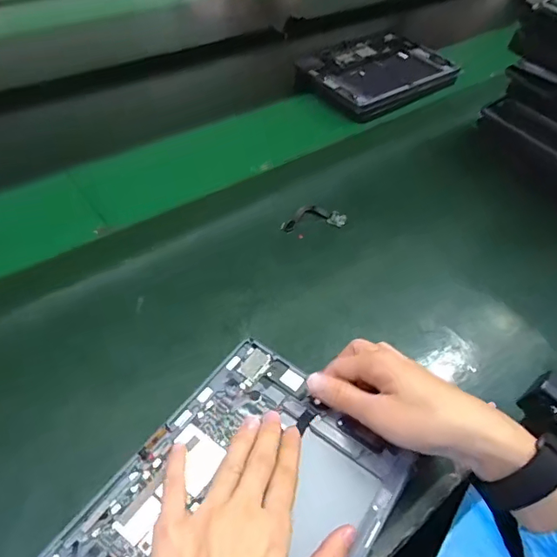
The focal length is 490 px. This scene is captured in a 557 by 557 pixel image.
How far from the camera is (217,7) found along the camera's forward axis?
57.39 inches

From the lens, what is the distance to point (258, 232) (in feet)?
1.767

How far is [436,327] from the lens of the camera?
1.618 ft

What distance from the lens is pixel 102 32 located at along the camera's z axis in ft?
4.360

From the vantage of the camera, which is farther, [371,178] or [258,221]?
[371,178]

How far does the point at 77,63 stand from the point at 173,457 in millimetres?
1317

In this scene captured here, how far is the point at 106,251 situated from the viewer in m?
0.492

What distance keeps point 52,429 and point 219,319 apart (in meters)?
0.170

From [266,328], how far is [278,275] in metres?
0.066

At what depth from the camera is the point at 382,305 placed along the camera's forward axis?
0.501 meters

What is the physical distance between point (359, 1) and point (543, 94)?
1.104 metres

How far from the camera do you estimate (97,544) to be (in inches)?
12.26

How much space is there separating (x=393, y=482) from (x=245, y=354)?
154mm

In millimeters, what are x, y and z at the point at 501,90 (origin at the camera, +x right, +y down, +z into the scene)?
(306, -257, 664)

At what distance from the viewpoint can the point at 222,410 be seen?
1.255 ft

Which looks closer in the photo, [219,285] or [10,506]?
[10,506]

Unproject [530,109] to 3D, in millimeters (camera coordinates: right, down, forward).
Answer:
(327, -220, 629)

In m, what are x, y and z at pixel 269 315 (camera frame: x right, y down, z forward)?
(-0.009, 0.037, 0.479)

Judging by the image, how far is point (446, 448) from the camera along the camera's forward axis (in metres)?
0.334

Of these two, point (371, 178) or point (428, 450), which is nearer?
point (428, 450)

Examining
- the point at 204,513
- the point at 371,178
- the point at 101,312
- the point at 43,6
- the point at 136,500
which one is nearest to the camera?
the point at 204,513

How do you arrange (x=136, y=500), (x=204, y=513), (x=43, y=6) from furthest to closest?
(x=43, y=6)
(x=136, y=500)
(x=204, y=513)

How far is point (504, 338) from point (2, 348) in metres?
0.471
